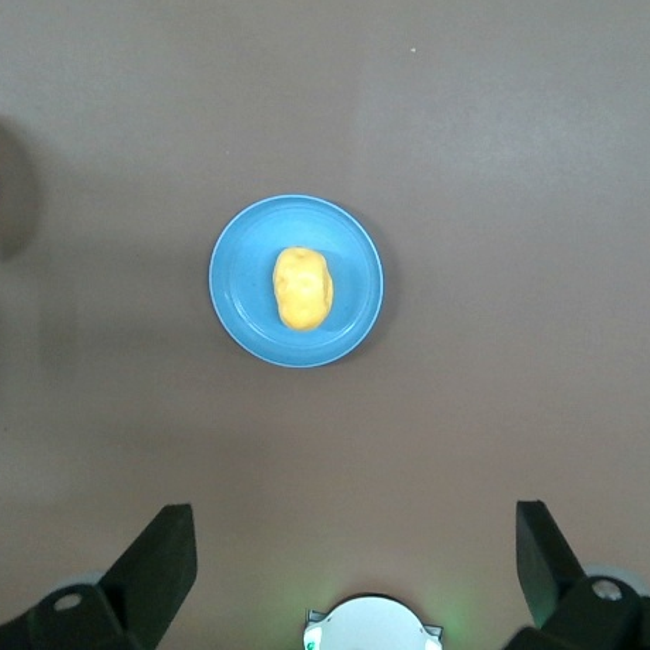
| left/right shift for the yellow potato near column 301, row 281 (inches; positive means right) | -3.2 |
| up-down alignment to the yellow potato near column 301, row 281, tool frame (inches; use signs: + is down) | -1.7 |
| the yellow potato near column 301, row 281 offset from the fingertips along pointing direction (inches) | 16.9 |
